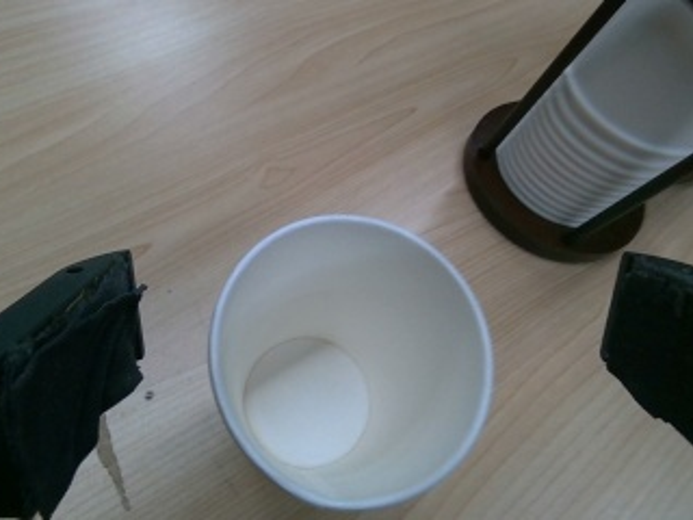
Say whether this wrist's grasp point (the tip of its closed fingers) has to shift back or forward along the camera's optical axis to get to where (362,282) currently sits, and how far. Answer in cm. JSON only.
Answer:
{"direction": "forward", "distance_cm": 4.5}

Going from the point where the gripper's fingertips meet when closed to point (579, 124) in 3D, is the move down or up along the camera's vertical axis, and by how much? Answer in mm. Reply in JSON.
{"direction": "up", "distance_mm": 62}

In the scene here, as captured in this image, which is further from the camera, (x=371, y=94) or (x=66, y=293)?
(x=371, y=94)

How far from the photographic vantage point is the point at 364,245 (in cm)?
14.3

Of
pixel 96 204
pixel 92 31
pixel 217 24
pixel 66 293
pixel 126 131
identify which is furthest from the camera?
pixel 217 24

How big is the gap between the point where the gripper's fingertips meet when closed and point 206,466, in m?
0.12

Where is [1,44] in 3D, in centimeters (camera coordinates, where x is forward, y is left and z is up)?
(24.9, 19.1, 11.9)

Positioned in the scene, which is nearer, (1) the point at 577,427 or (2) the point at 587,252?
(1) the point at 577,427

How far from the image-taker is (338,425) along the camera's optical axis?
0.647 ft

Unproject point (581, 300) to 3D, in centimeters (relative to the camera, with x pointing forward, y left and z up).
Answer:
(25.3, -12.3, -2.1)

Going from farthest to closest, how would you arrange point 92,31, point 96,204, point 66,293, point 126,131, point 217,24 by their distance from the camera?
point 217,24
point 92,31
point 126,131
point 96,204
point 66,293

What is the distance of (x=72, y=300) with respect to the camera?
2.72 inches

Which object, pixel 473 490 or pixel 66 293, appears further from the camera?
pixel 473 490

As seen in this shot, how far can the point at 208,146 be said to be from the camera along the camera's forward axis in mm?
247

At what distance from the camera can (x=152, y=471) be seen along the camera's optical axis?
0.18m

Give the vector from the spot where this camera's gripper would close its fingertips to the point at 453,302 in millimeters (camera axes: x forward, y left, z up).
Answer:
(28, -27, -10)

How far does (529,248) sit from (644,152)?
0.07 meters

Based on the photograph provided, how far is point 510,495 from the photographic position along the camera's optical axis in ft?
0.66

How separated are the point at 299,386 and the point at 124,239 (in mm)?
106

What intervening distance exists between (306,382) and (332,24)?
235mm

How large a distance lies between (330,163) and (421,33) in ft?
0.45

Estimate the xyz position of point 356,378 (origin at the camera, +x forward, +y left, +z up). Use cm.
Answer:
(20.7, -0.4, -5.2)

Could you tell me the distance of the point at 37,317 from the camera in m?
0.06

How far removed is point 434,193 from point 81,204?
182mm

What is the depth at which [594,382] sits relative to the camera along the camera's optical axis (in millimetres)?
233

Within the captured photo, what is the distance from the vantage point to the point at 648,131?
0.645 feet

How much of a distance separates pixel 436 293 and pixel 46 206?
18.5 cm
